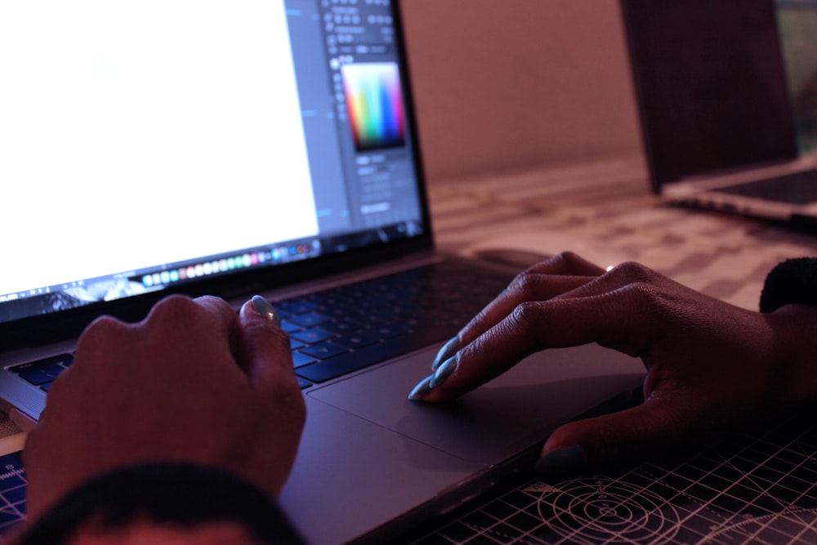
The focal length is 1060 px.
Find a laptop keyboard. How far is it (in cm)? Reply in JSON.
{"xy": [357, 323], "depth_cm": 52.5}
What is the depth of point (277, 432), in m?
0.338
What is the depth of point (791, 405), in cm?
41.1
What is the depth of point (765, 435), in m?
0.406
